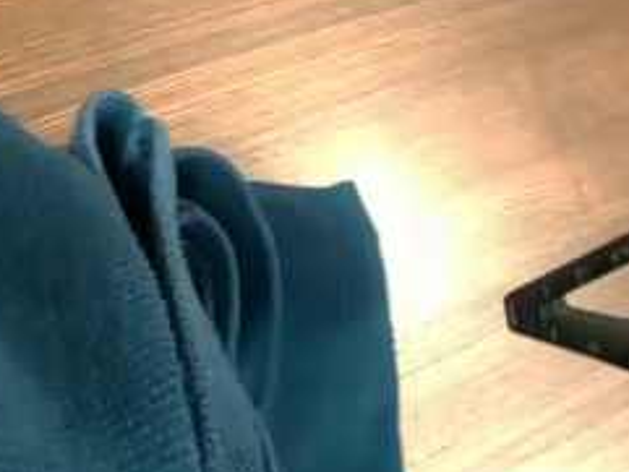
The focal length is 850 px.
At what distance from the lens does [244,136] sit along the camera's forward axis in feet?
1.289

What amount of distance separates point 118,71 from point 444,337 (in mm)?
200

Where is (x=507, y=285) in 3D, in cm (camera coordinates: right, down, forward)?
(9.4, 2.6, 45.7)

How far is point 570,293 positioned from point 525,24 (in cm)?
22.2

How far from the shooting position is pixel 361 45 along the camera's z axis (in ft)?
1.445

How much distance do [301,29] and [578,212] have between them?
184 mm

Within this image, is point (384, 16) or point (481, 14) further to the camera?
point (481, 14)

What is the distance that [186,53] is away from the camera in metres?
0.386

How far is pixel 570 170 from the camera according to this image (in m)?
0.497

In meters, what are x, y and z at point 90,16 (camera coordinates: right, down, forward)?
(-0.098, -0.096, 0.364)

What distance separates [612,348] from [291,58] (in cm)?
19.5

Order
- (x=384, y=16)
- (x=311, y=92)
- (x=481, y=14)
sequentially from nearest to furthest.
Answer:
(x=311, y=92)
(x=384, y=16)
(x=481, y=14)

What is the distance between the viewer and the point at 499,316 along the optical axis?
450mm

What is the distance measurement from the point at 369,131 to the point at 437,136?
41 mm

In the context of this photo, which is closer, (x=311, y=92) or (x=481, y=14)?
(x=311, y=92)

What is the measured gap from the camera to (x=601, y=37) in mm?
534

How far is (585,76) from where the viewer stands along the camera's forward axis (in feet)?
1.707

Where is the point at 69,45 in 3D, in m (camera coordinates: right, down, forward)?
(-0.105, -0.083, 0.356)

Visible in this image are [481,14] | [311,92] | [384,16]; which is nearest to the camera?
[311,92]

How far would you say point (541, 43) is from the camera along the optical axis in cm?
50.7

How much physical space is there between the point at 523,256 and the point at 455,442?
0.348ft

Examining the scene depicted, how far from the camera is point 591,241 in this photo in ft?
1.621

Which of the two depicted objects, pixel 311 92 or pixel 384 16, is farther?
pixel 384 16
